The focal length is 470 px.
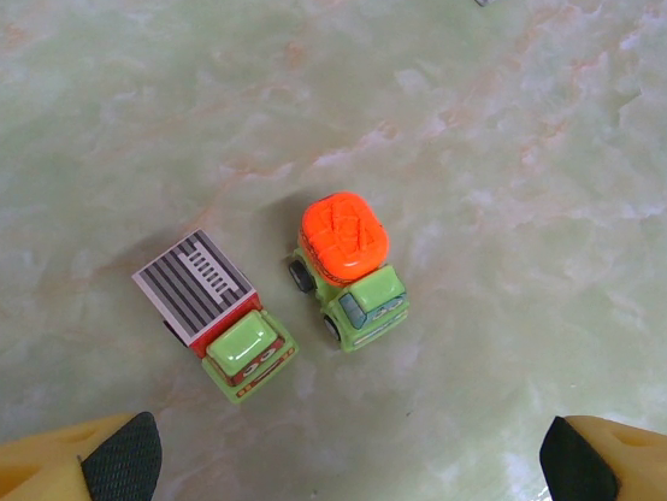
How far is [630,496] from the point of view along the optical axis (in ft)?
0.215

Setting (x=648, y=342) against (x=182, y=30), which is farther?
(x=182, y=30)

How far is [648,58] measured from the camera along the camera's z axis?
0.801 feet

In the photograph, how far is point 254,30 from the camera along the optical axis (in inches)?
8.90

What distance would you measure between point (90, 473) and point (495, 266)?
0.164m

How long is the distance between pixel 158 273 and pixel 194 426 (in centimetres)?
5.8

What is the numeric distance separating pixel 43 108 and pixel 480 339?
0.204m

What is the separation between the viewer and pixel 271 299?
18.2cm

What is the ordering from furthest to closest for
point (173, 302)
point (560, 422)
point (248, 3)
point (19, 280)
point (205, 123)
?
point (248, 3) → point (205, 123) → point (19, 280) → point (173, 302) → point (560, 422)

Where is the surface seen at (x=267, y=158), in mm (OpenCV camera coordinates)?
(-28, -39, 203)

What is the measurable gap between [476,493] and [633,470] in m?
0.114

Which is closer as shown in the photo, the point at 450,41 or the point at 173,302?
the point at 173,302

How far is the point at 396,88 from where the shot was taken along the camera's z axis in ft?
0.729

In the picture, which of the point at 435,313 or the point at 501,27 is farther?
the point at 501,27

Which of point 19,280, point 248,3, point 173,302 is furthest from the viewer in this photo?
point 248,3

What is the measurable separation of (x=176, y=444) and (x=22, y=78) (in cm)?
16.7

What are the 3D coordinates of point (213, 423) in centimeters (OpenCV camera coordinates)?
(-4.2, 6.1, 16.5)

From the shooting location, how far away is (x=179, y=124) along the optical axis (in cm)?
20.5

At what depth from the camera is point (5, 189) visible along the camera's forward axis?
188mm

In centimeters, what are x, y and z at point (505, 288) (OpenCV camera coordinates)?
(7.1, 1.6, 19.2)

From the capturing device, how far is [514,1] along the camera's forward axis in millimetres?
249

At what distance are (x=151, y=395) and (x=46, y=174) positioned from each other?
99mm

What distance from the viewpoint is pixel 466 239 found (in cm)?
19.8
